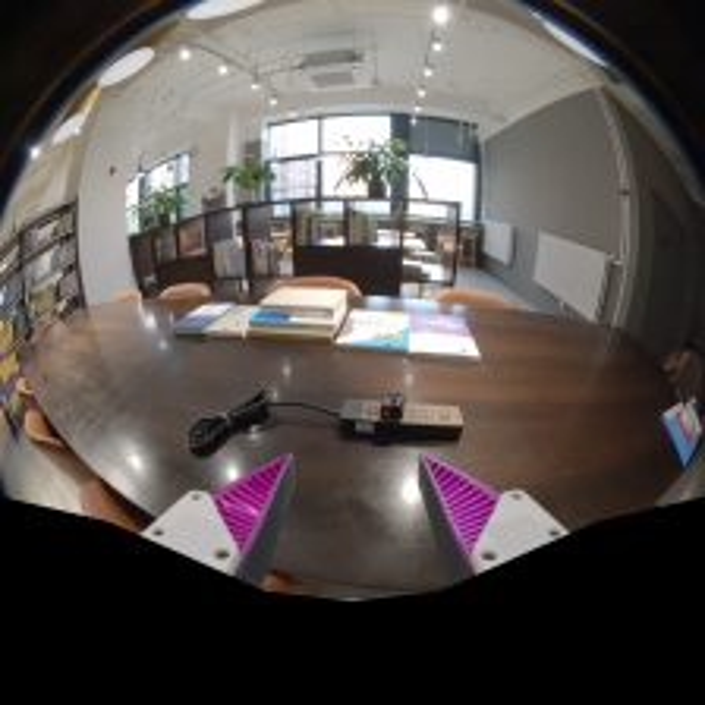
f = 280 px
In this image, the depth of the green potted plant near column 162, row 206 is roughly 182 cm.
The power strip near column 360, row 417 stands 4 cm high.
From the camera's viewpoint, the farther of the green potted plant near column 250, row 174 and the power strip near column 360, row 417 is the green potted plant.
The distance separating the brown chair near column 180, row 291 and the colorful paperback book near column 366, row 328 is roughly 115 cm.
